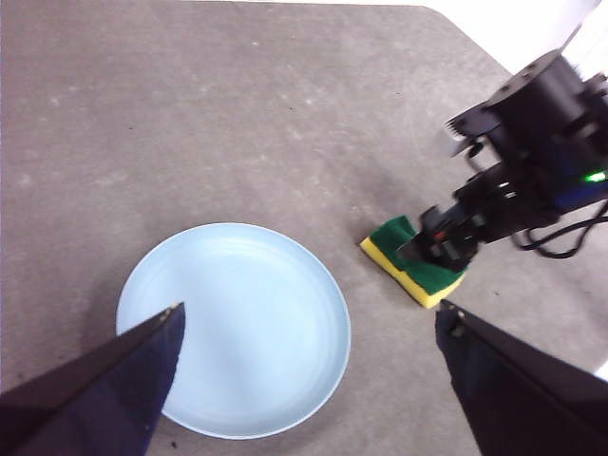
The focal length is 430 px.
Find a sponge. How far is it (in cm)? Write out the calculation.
Position in the image: (429, 282)
Edges: (379, 228), (448, 295)
Span in pixels = √((448 - 379)² + (295 - 228)²) = 96 px
Physical span ≈ 10.7 cm
Depth = focal length × physical span / span in pixels = 430 × 10.7 / 96 = 47.9 cm
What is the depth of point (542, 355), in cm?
9.5
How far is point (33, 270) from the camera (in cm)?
37.6
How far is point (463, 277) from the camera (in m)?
0.530
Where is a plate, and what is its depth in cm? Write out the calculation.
Position in the image: (264, 351)
Edges: (183, 232), (294, 425)
Span in pixels = √((294 - 183)² + (425 - 232)²) = 223 px
Physical span ≈ 20.1 cm
Depth = focal length × physical span / span in pixels = 430 × 20.1 / 223 = 38.8 cm
